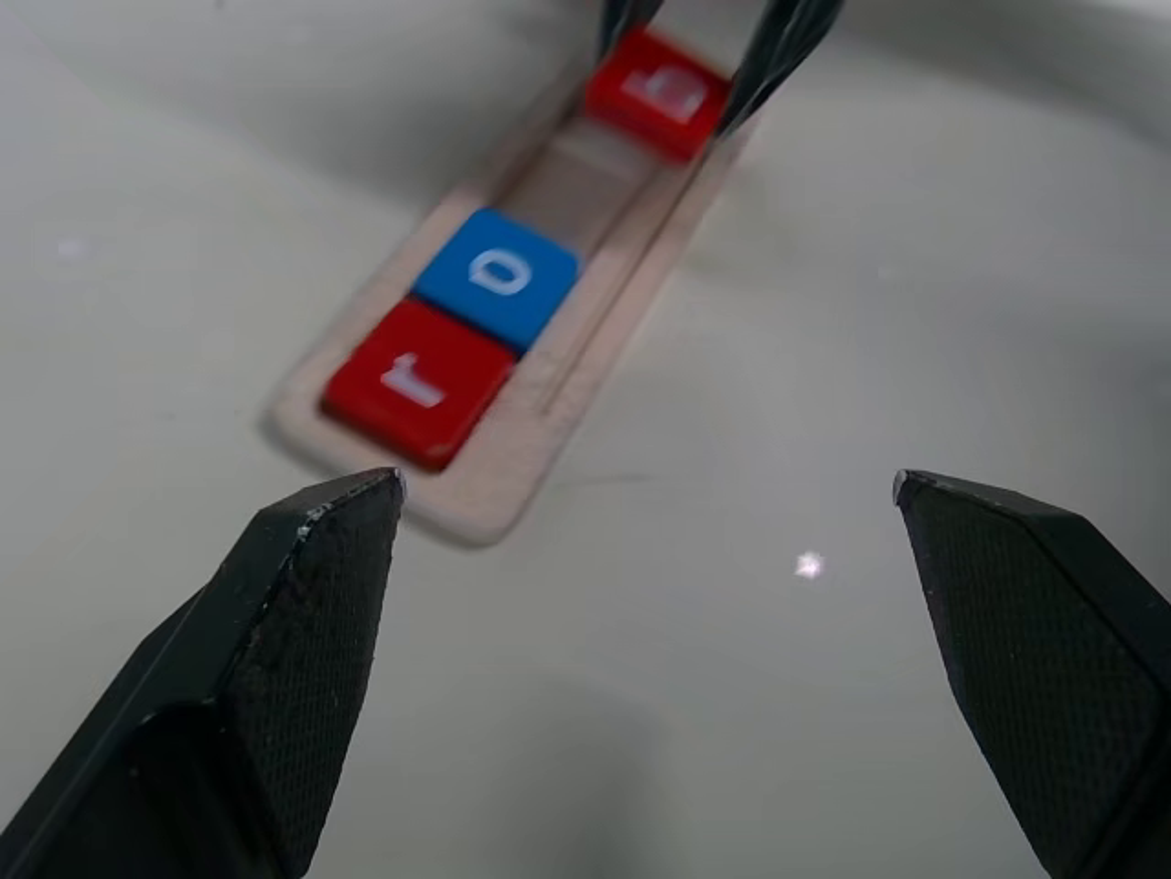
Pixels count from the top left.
Q: Let's figure out how wide the red tile at x=416, y=385 is. Round it.
A: 3 centimeters
